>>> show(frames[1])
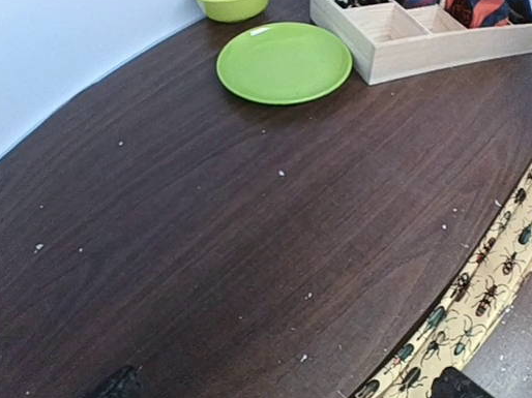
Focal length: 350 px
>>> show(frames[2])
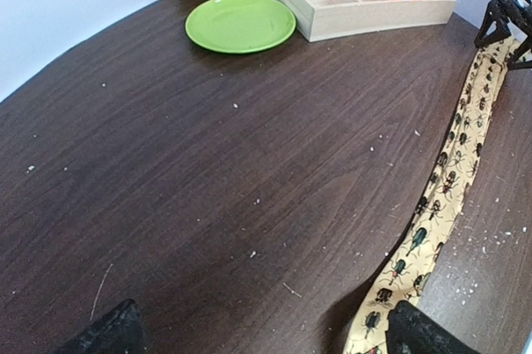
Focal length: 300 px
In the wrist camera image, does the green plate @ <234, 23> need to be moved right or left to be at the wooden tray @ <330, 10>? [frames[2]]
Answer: Right.
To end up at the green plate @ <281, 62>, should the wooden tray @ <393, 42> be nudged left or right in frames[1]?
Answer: Left.
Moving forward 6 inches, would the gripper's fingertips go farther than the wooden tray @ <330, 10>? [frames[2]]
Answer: No.
